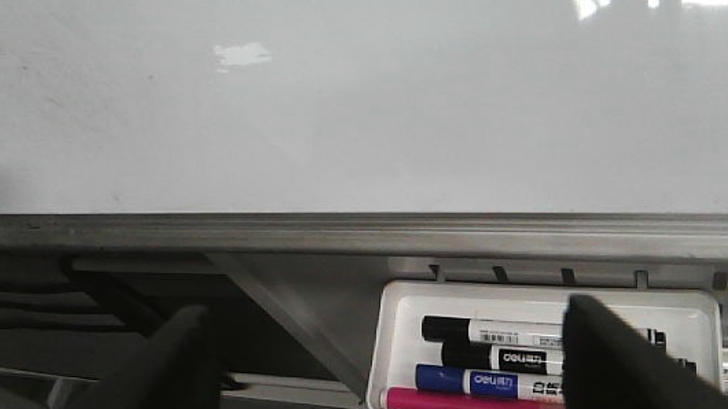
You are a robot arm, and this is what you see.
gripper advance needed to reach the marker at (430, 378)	247mm
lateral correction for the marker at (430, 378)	Right 31mm
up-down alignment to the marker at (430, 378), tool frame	Down 199mm
